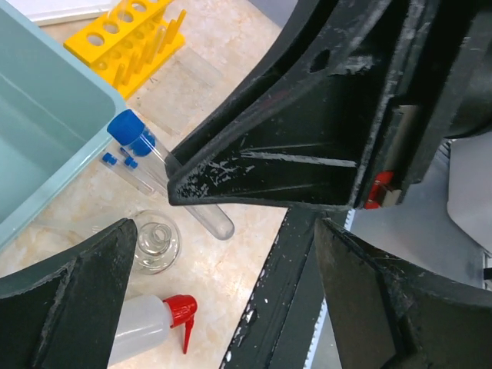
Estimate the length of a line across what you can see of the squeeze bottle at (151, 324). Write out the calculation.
Actual size: about 5.3 cm
Edges: (146, 296), (155, 346)
Size in pixels = sqrt((155 - 146)^2 + (346 - 296)^2) = 51 px
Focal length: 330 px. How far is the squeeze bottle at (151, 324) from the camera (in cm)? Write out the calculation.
Distance = focal length * actual size / size in pixels = 330 * 5.3 / 51 = 34.3 cm
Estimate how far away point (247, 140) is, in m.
0.13
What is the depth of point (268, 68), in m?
0.14
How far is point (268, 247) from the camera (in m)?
0.53
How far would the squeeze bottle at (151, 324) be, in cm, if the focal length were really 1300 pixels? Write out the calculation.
Distance = focal length * actual size / size in pixels = 1300 * 5.3 / 51 = 135.1 cm
